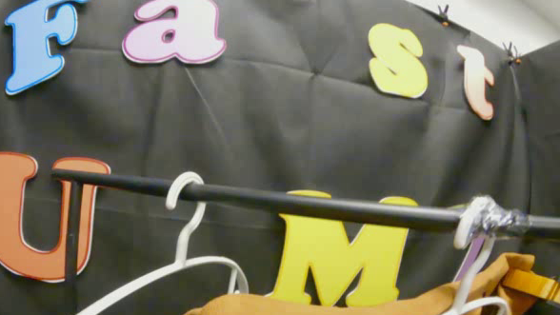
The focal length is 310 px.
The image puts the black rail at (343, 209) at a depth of 0.19 metres.
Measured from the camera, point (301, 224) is 0.56 metres away.
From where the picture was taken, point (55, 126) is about 0.47 metres away.
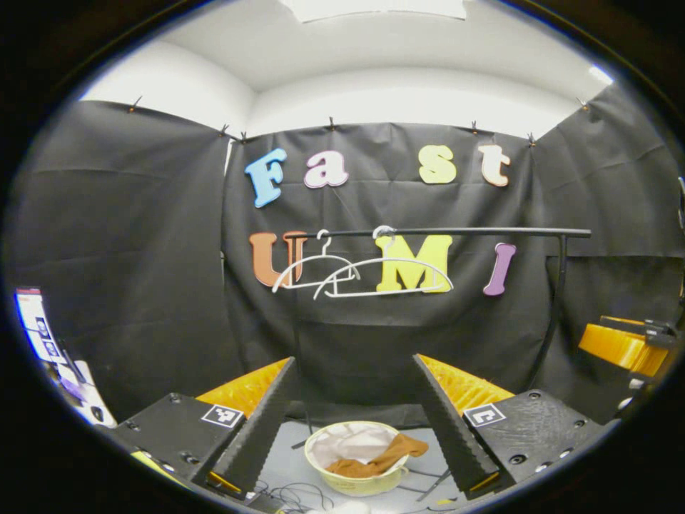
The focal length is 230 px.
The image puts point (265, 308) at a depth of 1.03 metres.
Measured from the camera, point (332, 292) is 0.97 metres away.
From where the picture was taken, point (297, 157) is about 0.97 metres away.
